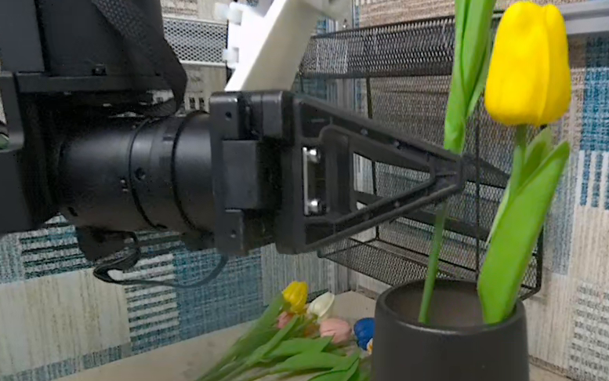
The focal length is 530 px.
- camera range to pixel (406,328): 8.5 in
- more distant: pixel (429,342) or pixel (219,346): pixel (219,346)
- pixel (406,328) → pixel (402,296) length: 1.9 in
- farther one between pixel (536,194) and pixel (402,296): pixel (402,296)
- pixel (344,234) vs pixel (509,290) nearer: pixel (509,290)
- pixel (429,342) to pixel (344,234) straight line: 2.4 in
- range pixel (536,194) to pixel (219,346): 23.6 in
